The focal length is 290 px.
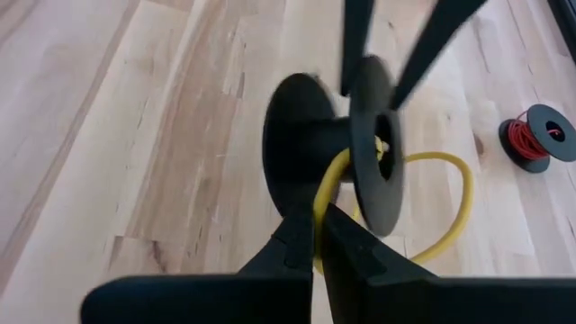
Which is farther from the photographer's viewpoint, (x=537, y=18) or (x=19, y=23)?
(x=537, y=18)

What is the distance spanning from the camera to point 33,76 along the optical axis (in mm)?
209

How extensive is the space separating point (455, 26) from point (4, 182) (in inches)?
9.76

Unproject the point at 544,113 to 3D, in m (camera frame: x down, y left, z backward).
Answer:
(-0.053, -0.270, -0.306)

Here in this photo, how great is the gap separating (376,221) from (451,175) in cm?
22.7

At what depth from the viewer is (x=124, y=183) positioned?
19.7cm

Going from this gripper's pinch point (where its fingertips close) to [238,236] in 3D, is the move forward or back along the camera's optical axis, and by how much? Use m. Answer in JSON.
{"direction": "forward", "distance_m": 0.095}

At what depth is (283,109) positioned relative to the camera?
0.114 metres

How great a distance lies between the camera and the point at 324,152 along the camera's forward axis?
0.109m

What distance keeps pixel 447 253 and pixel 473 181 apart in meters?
0.086

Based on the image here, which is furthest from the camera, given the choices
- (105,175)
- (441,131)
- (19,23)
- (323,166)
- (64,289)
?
(441,131)

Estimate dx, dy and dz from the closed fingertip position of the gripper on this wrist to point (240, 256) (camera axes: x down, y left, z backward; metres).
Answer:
(0.045, 0.044, -0.090)

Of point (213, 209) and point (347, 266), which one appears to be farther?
point (213, 209)

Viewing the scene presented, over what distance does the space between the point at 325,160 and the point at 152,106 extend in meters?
0.172

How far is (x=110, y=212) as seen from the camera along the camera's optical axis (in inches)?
7.39

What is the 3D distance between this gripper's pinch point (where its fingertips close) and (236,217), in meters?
0.113

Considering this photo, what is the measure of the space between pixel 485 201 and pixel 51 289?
347 millimetres

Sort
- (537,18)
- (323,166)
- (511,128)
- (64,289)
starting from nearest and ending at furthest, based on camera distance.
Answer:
(323,166)
(64,289)
(511,128)
(537,18)

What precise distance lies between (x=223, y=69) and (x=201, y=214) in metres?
0.130

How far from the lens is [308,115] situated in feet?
0.401

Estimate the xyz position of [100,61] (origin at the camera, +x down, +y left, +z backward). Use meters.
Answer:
(-0.081, 0.149, -0.227)

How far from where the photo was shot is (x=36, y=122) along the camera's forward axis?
19.7cm

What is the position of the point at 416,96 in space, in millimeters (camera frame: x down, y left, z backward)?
(-72, -135, -311)

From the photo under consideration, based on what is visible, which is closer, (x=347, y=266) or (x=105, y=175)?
(x=347, y=266)

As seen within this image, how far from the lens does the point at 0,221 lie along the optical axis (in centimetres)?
17.0

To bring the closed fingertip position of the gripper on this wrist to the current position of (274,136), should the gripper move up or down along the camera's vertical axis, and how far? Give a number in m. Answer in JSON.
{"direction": "up", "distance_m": 0.029}

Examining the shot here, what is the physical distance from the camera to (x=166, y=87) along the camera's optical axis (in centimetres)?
23.4
